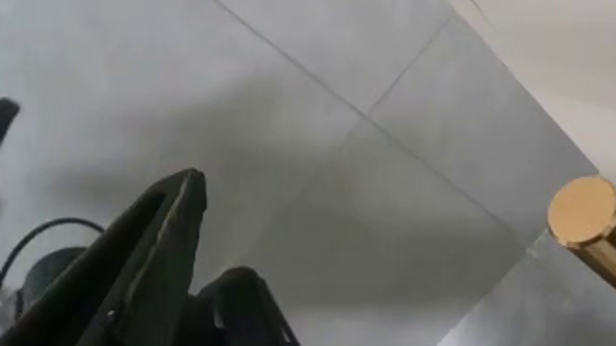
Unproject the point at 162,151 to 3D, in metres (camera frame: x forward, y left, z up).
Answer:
(0.652, 0.146, 0.021)

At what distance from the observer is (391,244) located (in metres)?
0.807

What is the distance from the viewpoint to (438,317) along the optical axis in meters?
0.914

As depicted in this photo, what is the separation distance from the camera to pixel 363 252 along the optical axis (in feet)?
2.625

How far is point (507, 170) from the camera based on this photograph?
2.583ft

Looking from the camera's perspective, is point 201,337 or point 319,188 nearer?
point 201,337

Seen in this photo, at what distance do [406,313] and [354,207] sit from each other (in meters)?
0.232

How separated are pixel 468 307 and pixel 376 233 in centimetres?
24.5

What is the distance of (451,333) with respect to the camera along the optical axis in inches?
36.95

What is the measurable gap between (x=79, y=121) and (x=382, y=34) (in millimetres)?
312

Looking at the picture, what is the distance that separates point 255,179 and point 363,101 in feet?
0.492

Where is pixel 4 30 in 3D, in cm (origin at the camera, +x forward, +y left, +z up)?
(56.0, 25.5, 12.1)

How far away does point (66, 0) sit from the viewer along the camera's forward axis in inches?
21.90

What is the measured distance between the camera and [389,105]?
0.689 metres

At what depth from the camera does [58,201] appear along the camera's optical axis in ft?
2.147

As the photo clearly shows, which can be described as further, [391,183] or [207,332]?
[391,183]

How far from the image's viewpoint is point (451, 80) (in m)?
0.691

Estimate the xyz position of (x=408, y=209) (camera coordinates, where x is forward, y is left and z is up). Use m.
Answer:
(0.780, -0.132, -0.048)

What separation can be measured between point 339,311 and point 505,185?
0.291m

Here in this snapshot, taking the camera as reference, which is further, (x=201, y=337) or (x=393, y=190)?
(x=393, y=190)
